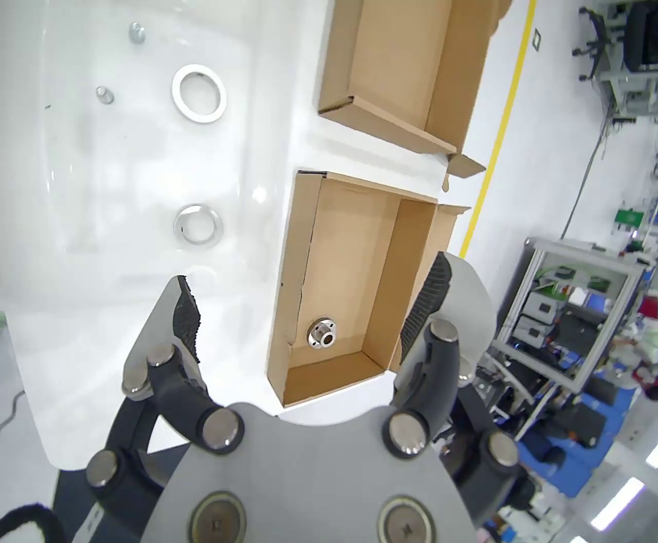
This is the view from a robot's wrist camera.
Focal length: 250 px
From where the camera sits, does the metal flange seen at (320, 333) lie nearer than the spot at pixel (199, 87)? no
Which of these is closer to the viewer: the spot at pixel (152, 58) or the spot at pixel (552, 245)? the spot at pixel (152, 58)
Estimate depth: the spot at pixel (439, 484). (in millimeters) 49 mm
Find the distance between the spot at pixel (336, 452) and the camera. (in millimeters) 54 mm
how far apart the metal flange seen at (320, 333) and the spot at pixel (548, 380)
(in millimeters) 3440 mm
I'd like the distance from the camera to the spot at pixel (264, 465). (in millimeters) 52 mm
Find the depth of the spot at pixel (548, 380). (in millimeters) 2446 mm
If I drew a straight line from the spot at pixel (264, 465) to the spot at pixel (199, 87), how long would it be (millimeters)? 301 mm
